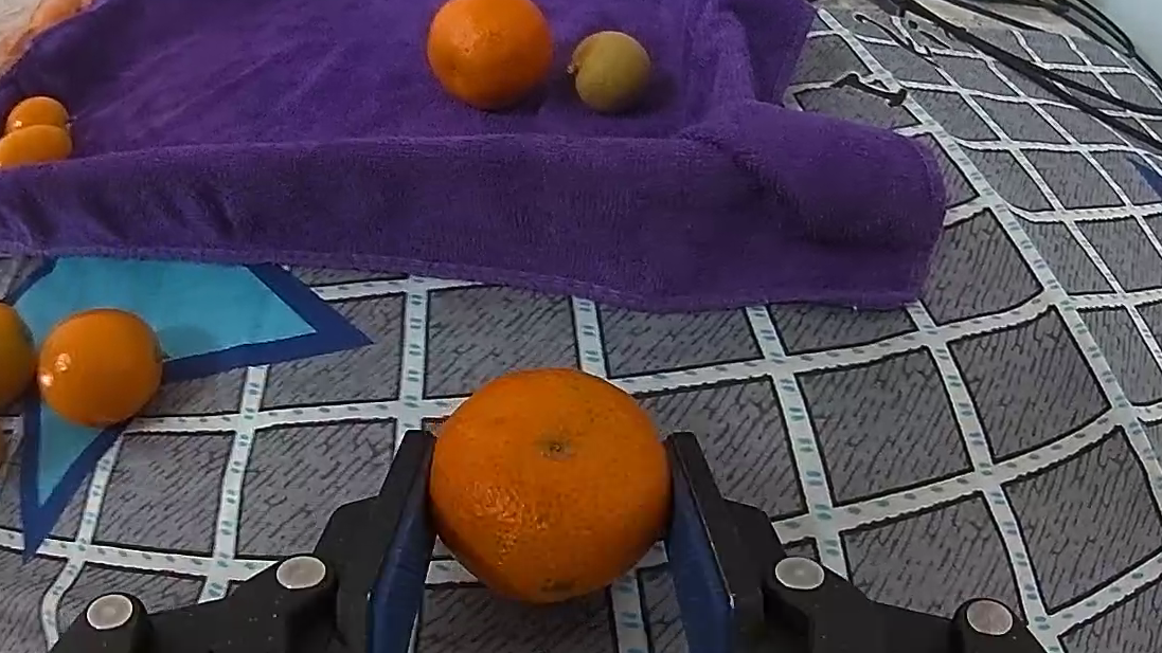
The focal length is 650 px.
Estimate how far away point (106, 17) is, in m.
0.285
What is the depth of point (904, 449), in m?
0.125
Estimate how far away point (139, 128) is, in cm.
23.7
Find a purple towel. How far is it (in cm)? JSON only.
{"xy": [257, 105], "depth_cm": 23.7}
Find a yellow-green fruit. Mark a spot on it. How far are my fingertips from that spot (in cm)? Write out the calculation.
Where the fingertips would meet: at (555, 463), depth: about 12.9 cm
Yellow-green fruit: at (610, 67), depth: about 19.8 cm
Ahead = object depth - fingertip depth = 19.8 - 12.9 = 6.9 cm
Right of the fingertips: about 1.8 cm
Down from the fingertips: about -10.5 cm
Distance = sqrt(ahead^2 + right^2 + down^2) = sqrt(6.9^2 + 1.8^2 + (-10.5)^2) = 12.7 cm
